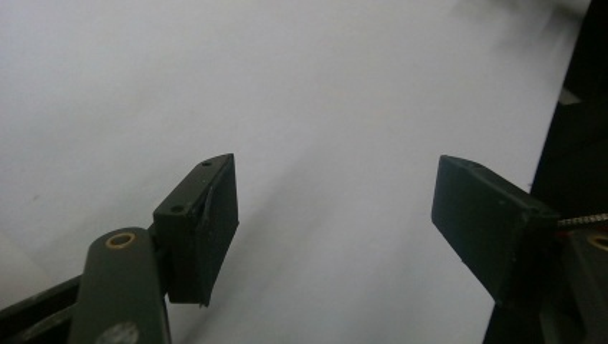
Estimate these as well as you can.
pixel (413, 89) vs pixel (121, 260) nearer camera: pixel (121, 260)
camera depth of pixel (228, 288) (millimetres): 128
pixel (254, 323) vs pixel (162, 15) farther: pixel (162, 15)
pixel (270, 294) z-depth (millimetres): 131
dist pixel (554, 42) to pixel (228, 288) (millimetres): 349
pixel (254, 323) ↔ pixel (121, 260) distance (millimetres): 80
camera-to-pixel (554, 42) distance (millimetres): 285
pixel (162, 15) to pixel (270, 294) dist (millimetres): 163
